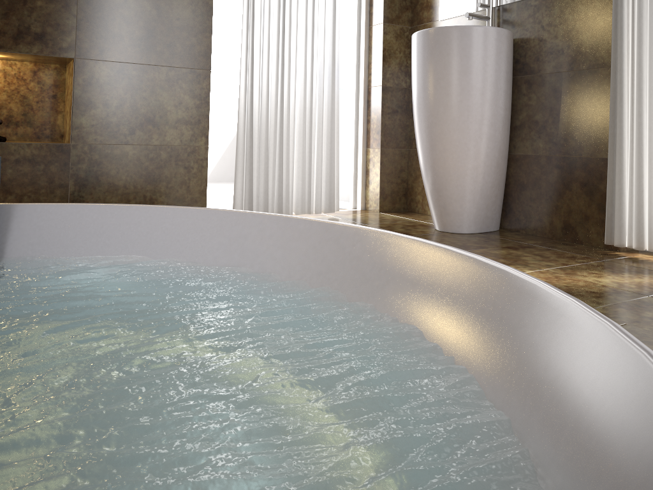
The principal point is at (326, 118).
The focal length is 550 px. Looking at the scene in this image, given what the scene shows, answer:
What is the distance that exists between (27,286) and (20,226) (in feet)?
1.19

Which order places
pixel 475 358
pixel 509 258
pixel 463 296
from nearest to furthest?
pixel 475 358 → pixel 463 296 → pixel 509 258

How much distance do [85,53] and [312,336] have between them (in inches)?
72.9

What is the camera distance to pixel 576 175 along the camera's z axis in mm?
2273

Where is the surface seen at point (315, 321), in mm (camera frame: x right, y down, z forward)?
(-19, 353, 958)

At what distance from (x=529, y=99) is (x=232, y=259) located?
1675 mm

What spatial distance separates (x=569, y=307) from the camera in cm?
67

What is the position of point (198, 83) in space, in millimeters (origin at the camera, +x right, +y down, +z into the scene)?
(-599, -160, 2567)

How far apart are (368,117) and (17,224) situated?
6.86ft

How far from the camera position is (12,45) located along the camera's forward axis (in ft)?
7.16

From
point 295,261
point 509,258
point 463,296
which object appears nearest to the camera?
point 463,296

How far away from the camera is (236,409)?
2.12 ft

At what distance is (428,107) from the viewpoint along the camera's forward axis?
95.4 inches

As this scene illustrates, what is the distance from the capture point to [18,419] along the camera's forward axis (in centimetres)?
61

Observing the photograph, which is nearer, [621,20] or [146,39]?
[621,20]

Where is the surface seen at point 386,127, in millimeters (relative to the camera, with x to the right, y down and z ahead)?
(338, 52, 3122)

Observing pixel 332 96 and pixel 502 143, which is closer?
pixel 502 143

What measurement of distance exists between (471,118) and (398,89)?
0.87m

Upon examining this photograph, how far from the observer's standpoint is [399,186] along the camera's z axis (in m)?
3.16

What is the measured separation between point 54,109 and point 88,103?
1.01ft

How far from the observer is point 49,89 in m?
2.50

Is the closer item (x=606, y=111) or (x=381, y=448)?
(x=381, y=448)

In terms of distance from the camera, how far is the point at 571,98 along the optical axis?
2306 mm
